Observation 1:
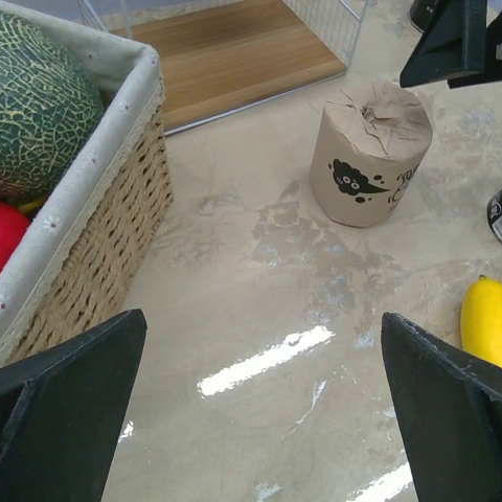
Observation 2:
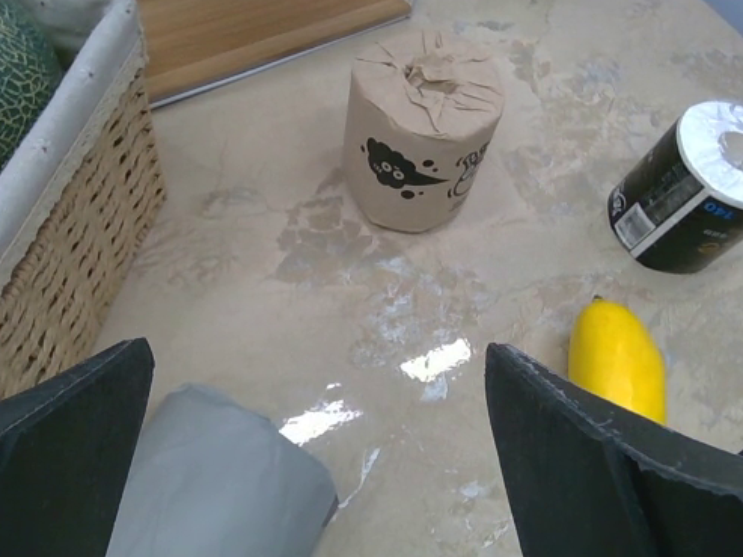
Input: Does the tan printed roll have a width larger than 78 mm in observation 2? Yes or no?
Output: Yes.
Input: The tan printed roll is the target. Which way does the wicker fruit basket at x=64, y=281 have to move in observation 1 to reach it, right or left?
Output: Right.
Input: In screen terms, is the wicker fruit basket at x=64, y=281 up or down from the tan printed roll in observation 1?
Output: Down.
